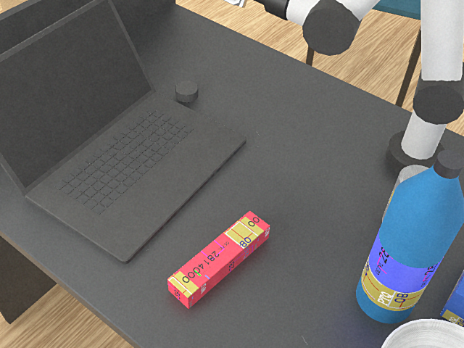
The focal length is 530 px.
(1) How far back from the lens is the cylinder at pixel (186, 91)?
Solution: 111.0 cm
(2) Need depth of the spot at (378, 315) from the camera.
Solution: 78.8 cm
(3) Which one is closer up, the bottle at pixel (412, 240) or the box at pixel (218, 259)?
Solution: the bottle
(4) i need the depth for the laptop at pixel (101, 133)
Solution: 103.3 cm
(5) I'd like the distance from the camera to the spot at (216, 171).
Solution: 98.1 cm
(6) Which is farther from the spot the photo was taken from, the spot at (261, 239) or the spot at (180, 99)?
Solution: the spot at (180, 99)
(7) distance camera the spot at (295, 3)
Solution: 82.2 cm
